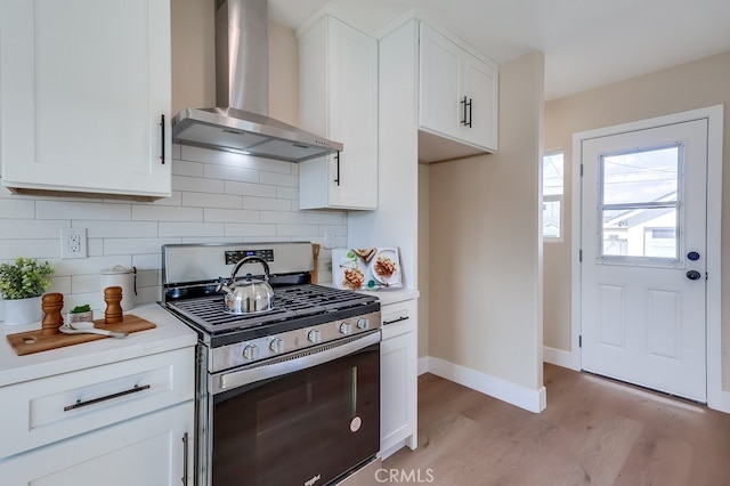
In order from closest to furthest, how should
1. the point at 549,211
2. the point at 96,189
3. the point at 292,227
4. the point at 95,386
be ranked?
the point at 95,386 < the point at 96,189 < the point at 292,227 < the point at 549,211

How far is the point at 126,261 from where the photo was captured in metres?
1.56

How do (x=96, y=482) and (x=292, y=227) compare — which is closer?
(x=96, y=482)

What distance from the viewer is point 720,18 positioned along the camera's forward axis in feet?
6.77

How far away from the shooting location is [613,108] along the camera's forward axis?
293 centimetres

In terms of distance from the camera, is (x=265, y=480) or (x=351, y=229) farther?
(x=351, y=229)

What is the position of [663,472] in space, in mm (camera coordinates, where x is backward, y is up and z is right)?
(-1832, -1213, 1574)

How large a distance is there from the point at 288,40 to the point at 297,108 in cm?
41

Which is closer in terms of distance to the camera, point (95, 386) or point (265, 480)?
point (95, 386)

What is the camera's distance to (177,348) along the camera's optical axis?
45.3 inches

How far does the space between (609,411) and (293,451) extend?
2.33 meters

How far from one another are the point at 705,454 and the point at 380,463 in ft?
6.16

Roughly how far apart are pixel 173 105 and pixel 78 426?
1.40 metres

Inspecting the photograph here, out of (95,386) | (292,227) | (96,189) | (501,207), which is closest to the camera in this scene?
(95,386)

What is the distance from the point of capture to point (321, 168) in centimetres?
202

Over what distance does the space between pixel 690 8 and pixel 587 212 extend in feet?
5.02

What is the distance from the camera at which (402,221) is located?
2.09m

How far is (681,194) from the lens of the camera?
2.61 m

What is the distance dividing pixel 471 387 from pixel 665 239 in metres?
1.90

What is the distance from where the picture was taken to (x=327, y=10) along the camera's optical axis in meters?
1.94

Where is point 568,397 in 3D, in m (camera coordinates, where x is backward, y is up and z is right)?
(-2.67, -1.19, 1.56)

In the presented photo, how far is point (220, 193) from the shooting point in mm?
1864

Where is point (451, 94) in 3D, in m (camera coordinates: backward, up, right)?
(-2.26, 0.97, 0.56)
